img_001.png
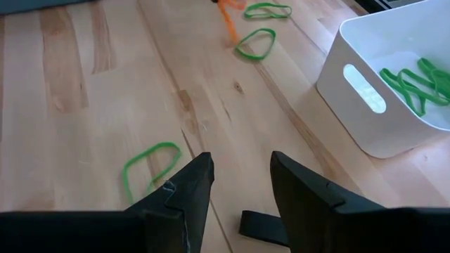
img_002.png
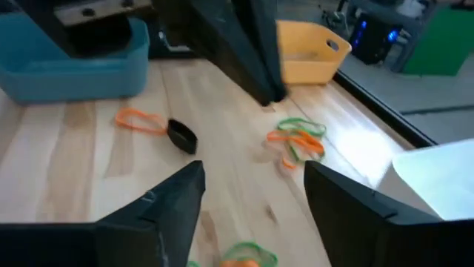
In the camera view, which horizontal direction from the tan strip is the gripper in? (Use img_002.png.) Right.
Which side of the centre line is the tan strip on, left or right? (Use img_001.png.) Left.
